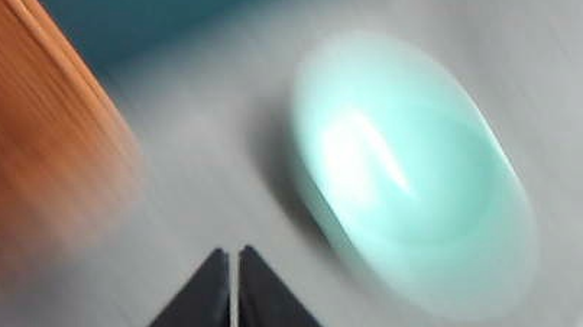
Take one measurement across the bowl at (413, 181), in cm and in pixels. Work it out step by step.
Physical size: about 20.4 cm
Edge pixels: (322, 49), (493, 316)
Size in the image = sqrt((493 - 322)^2 + (316 - 49)^2) = 317 px
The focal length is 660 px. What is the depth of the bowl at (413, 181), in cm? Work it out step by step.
Depth = focal length * physical size / size in the image = 660 * 20.4 / 317 = 42.5 cm
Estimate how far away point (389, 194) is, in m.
0.419
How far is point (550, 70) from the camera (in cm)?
52.4
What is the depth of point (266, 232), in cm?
38.1
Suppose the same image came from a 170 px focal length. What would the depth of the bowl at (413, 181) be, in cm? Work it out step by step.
Depth = focal length * physical size / size in the image = 170 * 20.4 / 317 = 10.9 cm
